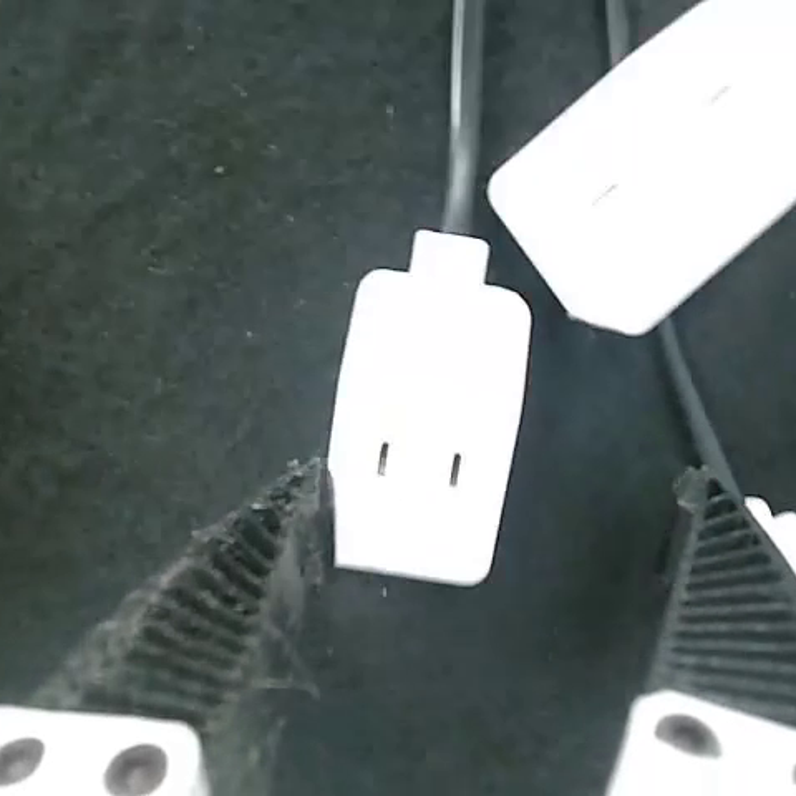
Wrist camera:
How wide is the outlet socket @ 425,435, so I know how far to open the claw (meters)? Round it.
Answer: 0.03 metres
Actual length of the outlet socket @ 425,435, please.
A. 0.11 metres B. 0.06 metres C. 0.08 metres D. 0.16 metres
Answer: B
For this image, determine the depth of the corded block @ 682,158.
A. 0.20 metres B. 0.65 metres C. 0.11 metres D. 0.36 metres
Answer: C
